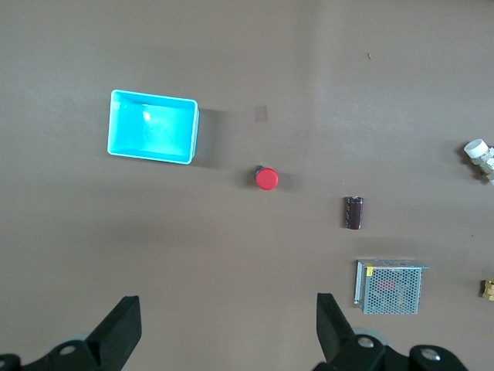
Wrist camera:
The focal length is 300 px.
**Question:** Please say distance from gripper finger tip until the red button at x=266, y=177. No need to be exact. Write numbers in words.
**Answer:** thirty-seven centimetres

